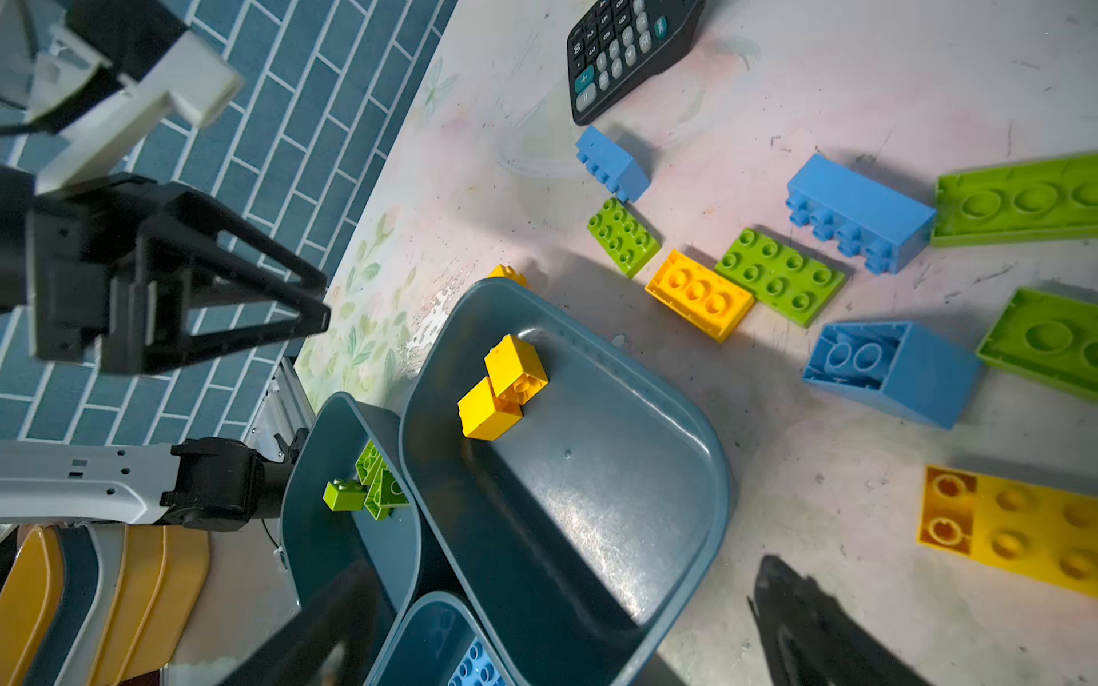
Prompt: I'd like to know the width of the small lime green lego at column 615, row 227. Reply in plain English.
Response: The small lime green lego at column 615, row 227 is roughly 0.031 metres across.

Prompt: distance the black calculator at column 631, row 36 and the small lime green lego at column 615, row 227
Reply in plain English.
Response: The 3D distance between the black calculator at column 631, row 36 and the small lime green lego at column 615, row 227 comes to 0.160 metres.

